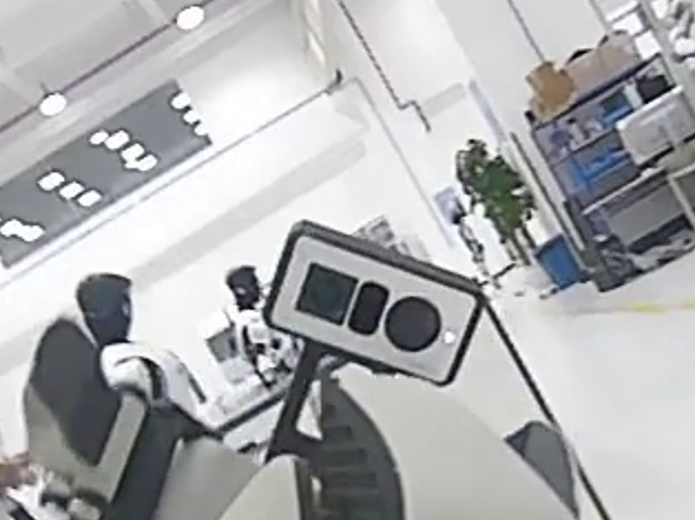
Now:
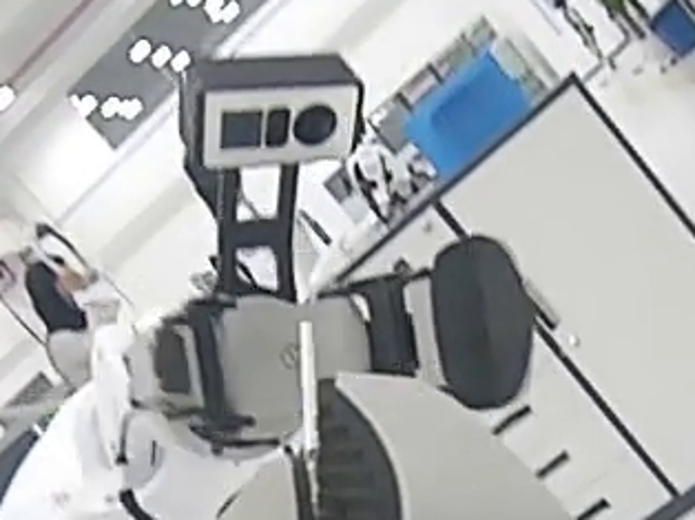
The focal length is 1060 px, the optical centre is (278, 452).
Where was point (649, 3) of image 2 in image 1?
[538, 235]
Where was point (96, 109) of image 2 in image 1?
out of view
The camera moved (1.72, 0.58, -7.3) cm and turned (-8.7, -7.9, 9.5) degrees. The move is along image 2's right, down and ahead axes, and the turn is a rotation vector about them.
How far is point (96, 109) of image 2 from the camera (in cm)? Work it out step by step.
Same point in image 1: out of view, so can't triangulate
Depth by eye ≈ 617.6 cm
